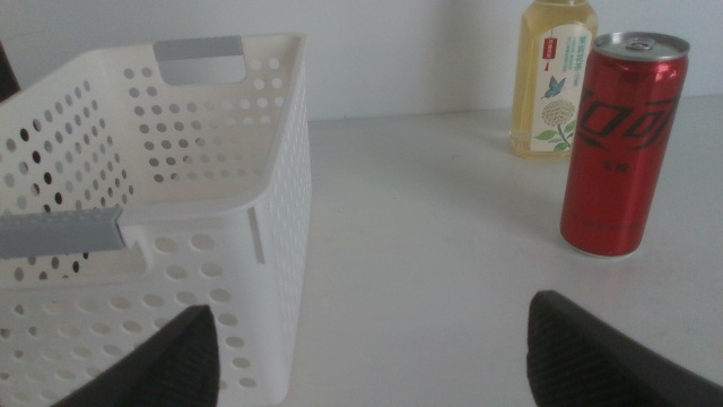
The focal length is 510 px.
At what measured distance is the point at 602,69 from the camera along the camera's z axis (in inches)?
12.05

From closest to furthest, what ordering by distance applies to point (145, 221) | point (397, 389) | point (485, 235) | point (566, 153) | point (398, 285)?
point (145, 221), point (397, 389), point (398, 285), point (485, 235), point (566, 153)

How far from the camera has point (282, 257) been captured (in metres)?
0.26

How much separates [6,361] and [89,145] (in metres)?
0.21

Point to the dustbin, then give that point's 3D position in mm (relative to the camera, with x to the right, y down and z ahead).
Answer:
[170,193], at (-179, -8, 481)

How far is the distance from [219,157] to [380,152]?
17.4 centimetres

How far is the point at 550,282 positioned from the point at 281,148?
21.4 cm

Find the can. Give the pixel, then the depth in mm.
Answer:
(616, 143), 318 mm

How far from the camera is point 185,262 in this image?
0.22m

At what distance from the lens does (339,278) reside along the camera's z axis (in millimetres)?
373

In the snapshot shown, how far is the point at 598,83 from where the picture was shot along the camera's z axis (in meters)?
0.31

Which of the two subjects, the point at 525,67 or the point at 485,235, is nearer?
the point at 485,235

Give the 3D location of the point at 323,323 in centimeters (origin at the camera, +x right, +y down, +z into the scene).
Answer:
(-2.5, 7.9, 33.5)

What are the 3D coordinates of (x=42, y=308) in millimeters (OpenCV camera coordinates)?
(-138, 45, 222)

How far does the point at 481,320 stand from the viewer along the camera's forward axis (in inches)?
12.82

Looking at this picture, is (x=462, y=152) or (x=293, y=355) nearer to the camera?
(x=293, y=355)

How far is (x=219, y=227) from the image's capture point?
209 millimetres

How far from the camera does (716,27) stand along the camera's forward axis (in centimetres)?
57.3

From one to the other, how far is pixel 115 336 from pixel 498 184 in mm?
347
